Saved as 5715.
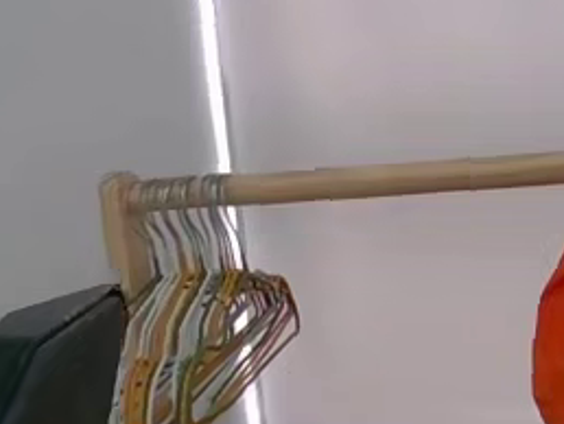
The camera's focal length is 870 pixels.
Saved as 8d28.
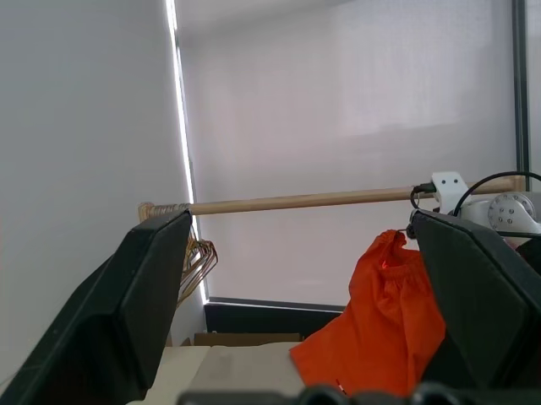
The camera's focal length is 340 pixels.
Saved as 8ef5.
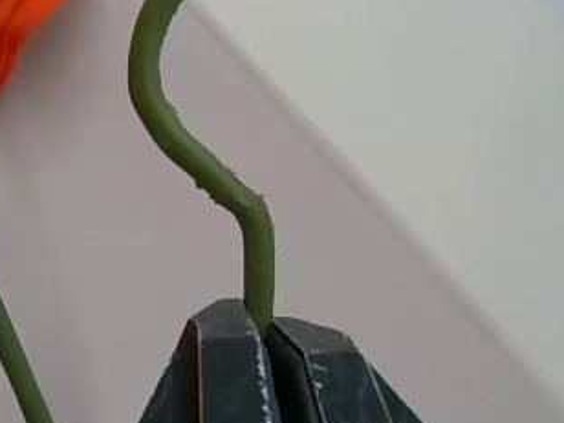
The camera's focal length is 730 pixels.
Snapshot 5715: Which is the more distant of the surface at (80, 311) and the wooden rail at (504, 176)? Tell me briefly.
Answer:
Farther: the wooden rail at (504, 176)
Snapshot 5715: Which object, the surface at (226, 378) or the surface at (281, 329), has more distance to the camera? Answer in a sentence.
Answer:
The surface at (281, 329) is further.
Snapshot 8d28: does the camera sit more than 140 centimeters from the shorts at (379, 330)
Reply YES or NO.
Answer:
NO
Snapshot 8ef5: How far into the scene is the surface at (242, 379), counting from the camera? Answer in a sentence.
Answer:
It's 7.1 centimeters away.
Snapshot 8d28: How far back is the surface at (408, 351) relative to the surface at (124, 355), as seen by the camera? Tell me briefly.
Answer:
44.3 centimeters.
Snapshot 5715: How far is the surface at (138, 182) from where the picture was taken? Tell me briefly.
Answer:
85.7 centimeters or so.
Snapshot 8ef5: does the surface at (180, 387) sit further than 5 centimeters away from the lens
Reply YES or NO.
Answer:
YES
